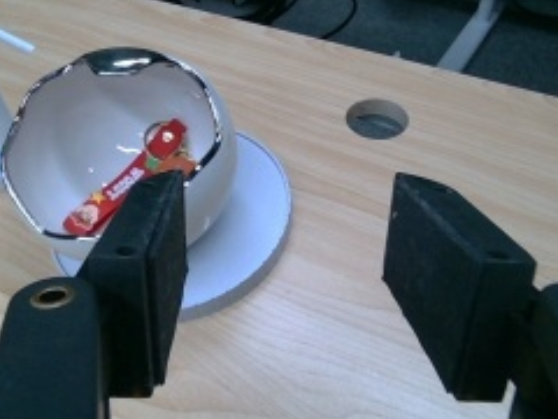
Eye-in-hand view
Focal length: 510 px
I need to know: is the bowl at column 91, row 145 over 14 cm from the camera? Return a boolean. true
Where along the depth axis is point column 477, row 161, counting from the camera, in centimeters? 38.0 cm
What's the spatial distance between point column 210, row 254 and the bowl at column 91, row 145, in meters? 0.114 m
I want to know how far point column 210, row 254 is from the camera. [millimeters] 320 mm
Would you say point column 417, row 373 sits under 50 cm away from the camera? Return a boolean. true
